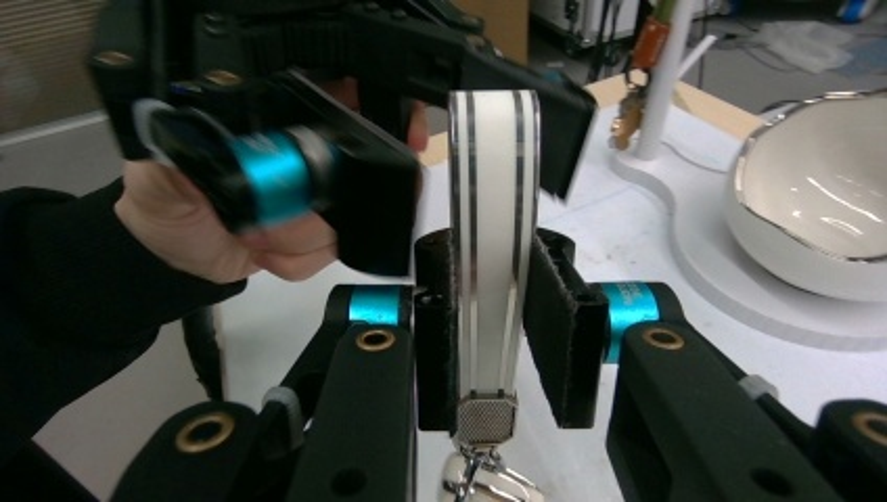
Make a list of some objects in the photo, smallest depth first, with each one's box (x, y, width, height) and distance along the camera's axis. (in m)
- white ceramic bowl: [726, 90, 161, 211], 0.327 m
- white stand: [613, 109, 274, 242], 0.334 m
- orange keychain: [632, 17, 37, 52], 0.336 m

